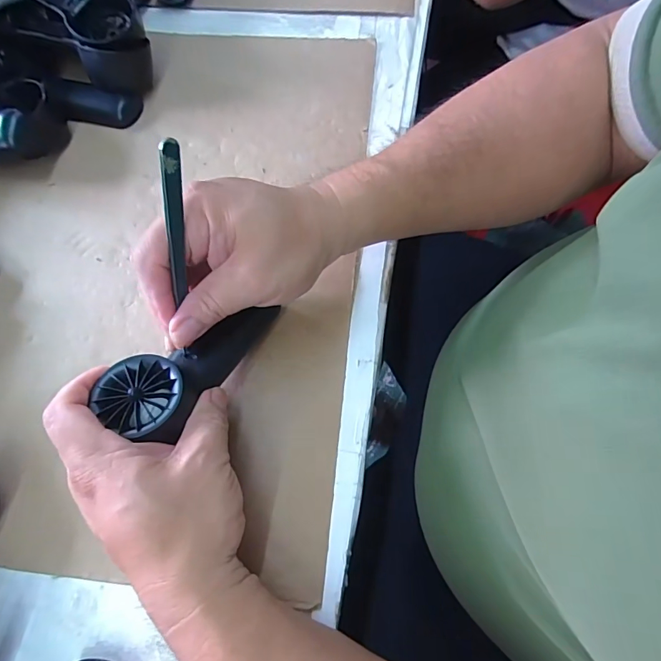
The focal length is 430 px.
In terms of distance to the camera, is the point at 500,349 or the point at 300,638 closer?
the point at 300,638

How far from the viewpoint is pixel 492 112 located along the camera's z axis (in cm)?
28.4

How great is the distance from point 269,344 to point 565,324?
0.195 m

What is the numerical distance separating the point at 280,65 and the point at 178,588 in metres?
0.460

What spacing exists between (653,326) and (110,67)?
1.499 ft

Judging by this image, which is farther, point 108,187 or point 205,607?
point 108,187

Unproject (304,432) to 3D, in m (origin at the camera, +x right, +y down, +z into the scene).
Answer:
(-0.019, 0.073, 0.296)

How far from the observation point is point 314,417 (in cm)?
30.1

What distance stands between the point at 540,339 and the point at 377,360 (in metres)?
0.112

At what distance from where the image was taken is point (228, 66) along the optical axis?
44.4 centimetres

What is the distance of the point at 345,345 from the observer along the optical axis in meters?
0.327

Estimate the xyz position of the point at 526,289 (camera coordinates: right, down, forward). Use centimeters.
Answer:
(13.7, -2.7, 30.9)

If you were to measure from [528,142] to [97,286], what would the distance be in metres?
0.332

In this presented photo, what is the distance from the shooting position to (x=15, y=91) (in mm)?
402

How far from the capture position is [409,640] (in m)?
0.358

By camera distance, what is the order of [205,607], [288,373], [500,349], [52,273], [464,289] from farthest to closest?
[464,289] → [52,273] → [288,373] → [500,349] → [205,607]

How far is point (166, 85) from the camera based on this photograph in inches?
17.26

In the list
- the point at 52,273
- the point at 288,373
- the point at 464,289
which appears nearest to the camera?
the point at 288,373

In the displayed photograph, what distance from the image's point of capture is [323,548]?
268 millimetres

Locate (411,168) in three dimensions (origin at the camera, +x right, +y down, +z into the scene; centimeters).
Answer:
(5.0, -10.0, 28.0)

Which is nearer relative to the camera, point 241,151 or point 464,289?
point 241,151

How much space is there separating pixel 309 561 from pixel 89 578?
143 mm

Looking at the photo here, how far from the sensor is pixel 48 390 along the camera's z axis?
1.015ft
